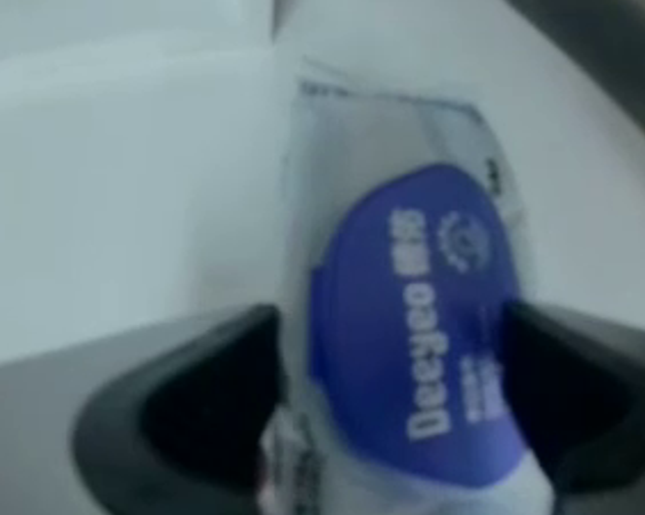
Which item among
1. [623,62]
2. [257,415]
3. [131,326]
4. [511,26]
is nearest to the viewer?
[257,415]

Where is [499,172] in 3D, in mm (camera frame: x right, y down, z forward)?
(73, -32, 127)

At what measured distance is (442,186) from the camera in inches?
4.65

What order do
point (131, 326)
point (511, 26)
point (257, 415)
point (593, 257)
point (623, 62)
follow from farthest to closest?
point (511, 26), point (623, 62), point (593, 257), point (131, 326), point (257, 415)

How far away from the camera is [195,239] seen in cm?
13.1

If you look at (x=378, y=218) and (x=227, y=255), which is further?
(x=227, y=255)

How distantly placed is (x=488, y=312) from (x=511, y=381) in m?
0.026

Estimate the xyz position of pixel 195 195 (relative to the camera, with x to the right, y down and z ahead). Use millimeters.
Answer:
(-51, -23, 137)

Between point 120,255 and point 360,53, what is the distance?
0.164 m

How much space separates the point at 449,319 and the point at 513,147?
0.403 ft

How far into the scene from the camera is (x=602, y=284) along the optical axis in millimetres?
139

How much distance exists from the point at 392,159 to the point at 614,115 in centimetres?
22.3

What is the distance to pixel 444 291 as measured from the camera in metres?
0.098

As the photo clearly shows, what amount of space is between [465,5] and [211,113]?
23.8 centimetres

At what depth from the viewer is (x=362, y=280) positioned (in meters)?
0.098

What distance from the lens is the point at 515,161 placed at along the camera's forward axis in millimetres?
160

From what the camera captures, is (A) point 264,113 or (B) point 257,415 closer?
(B) point 257,415

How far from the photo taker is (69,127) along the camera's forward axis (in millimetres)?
139

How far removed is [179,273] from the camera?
0.414 feet

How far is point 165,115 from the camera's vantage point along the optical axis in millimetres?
148

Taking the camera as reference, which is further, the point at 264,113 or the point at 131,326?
the point at 264,113

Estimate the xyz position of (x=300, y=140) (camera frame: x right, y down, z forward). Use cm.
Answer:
(-0.9, -4.4, 12.9)

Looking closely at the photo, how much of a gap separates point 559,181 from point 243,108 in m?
0.173
